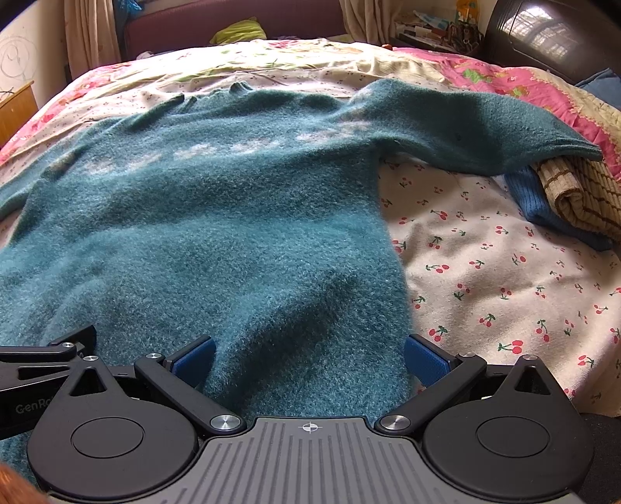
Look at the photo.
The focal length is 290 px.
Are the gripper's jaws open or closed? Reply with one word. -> Open
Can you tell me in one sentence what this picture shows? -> A robot gripper is reaching toward a teal fuzzy sweater spread out on a bed with patterned bedding, with some folded fabric lying to the right.
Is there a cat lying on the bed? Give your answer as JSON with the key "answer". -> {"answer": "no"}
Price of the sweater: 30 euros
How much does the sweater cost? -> The sweater costs 30 euros.
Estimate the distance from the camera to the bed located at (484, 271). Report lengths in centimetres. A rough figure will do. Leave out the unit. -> 19
